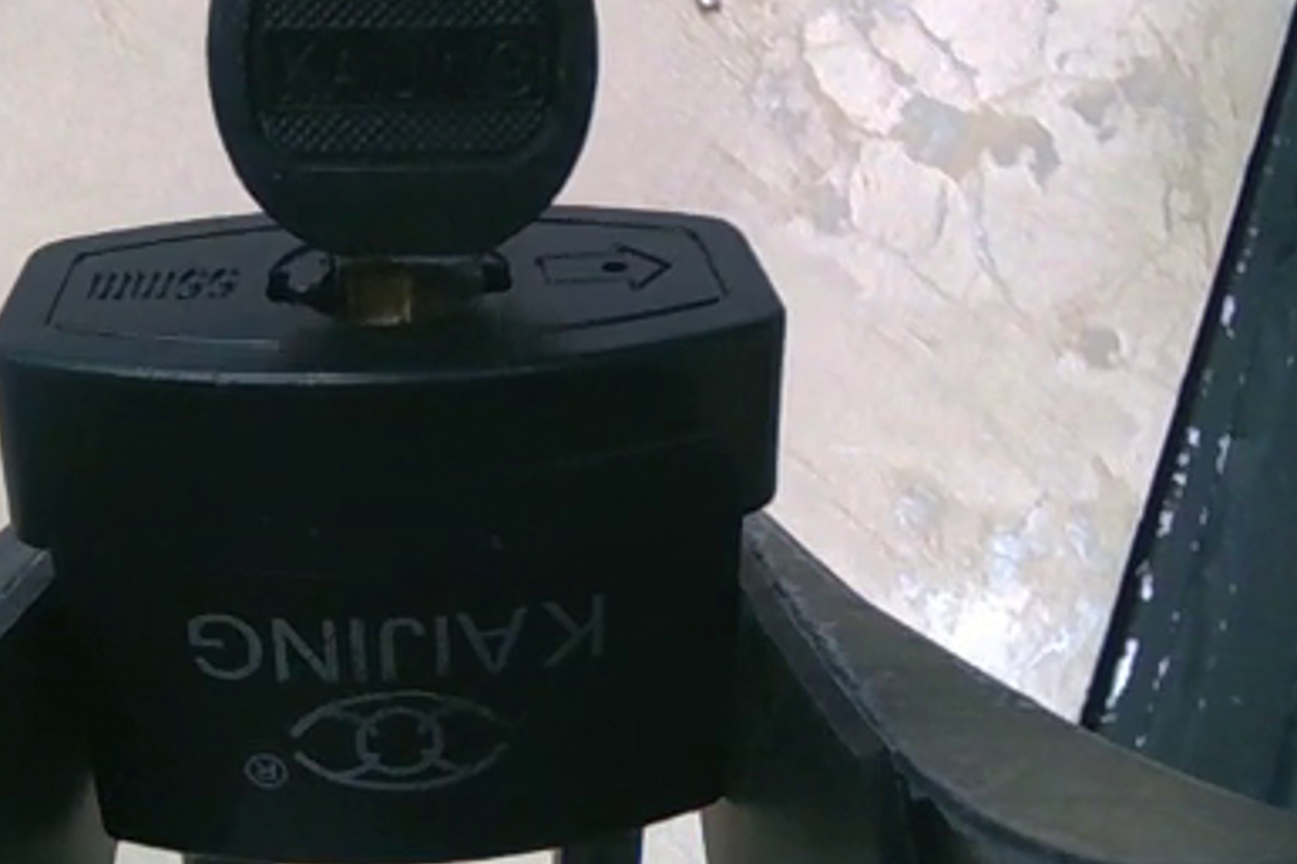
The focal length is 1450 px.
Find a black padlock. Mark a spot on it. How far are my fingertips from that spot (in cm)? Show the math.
Where the fingertips would meet: pixel (418, 509), depth ~ 14.8 cm
Black padlock: pixel (381, 526), depth ~ 10.1 cm
Forward = object depth - fingertip depth = 10.1 - 14.8 = -4.7 cm
Right of the fingertips ~ 0.0 cm
Down from the fingertips ~ -0.7 cm
Distance = sqrt(forward**2 + right**2 + down**2) = sqrt((-4.7)**2 + 0.0**2 + (-0.7)**2) = 4.8 cm
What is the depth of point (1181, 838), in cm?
6.2
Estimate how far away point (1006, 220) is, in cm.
40.3
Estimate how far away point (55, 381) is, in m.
0.100
